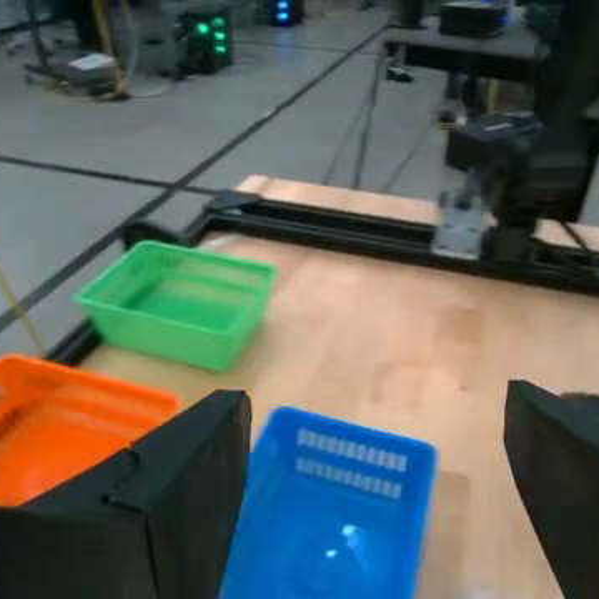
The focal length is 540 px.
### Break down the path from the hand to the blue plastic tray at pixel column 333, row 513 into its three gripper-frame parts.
Left by 0.5 centimetres; down by 20.3 centimetres; forward by 19.9 centimetres

